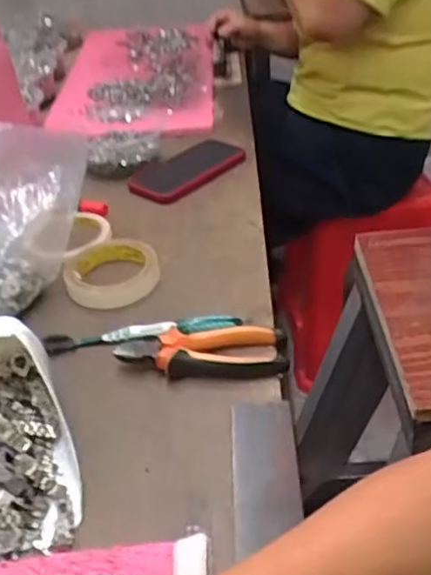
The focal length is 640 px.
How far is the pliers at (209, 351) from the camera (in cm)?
58.2
